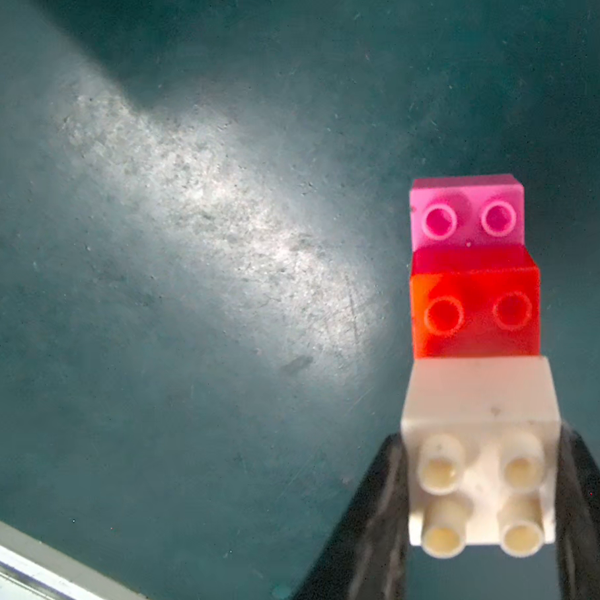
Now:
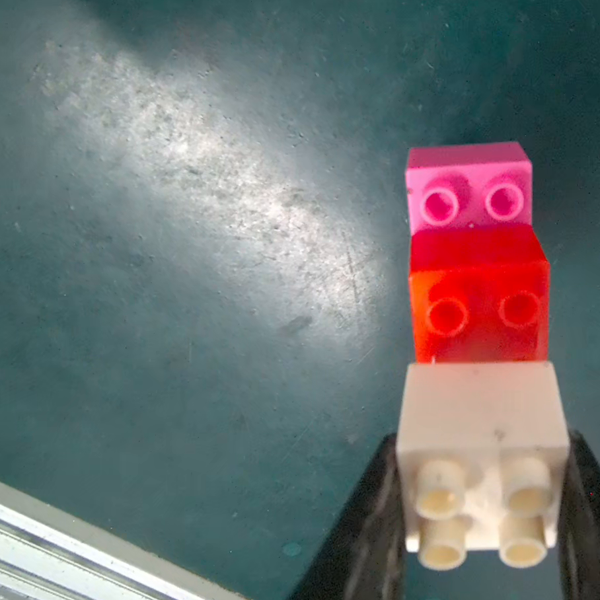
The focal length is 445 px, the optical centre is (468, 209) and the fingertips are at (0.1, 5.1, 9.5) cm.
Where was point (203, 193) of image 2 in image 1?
[214, 237]
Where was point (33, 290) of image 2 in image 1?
[44, 327]
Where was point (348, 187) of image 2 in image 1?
[353, 233]
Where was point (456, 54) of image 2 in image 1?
[459, 113]
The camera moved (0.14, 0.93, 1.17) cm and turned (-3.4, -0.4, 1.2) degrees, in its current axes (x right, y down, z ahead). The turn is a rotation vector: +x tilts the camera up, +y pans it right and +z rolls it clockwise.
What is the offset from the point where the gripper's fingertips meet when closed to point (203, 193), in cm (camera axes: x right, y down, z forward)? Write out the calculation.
Same point in image 1: (214, 237)
Lens distortion: small, but non-square pixels can throw off triangulation
Estimated depth ~ 20.7 cm
Right of the camera = (x - centre x) * depth / focal length = (203 - 468) * 20.7 / 445 = -12.3 cm
Down from the camera = (y - centre y) * depth / focal length = (193 - 209) * 20.7 / 445 = -0.7 cm
From the fingertips = (right, down, depth) - fingertips = (-12.3, -0.7, 20.7) - (0.1, 5.1, 9.5) = (-12.4, -5.8, 11.2) cm
Between the fingers? no
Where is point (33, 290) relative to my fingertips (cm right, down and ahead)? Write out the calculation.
Same point in image 1: (44, 327)
Lens distortion: small
Corrected for the turn = (44, 327) rotated by (3.4, 0.4, -1.2) degrees = (58, 307)
Shift in x = 58 - 33 = 25 px
Pixels from centre = 58 - 468 = -410 px
Depth = (focal length * move right - pixels from centre * move ahead) / shift = (445 * 0.14 - (-410) * 1.17) / 25 = (62.3 - (-479.7)) / 25 = 542 / 25 = 21.7 cm
Right of the camera ~ -21.3 cm
Down from the camera ~ 3.7 cm
From the fingertips = (right, down, depth) - fingertips = (-21.3, 3.7, 21.7) - (0.1, 5.1, 9.5) = (-21.4, -1.4, 12.2) cm
Between the fingers? no
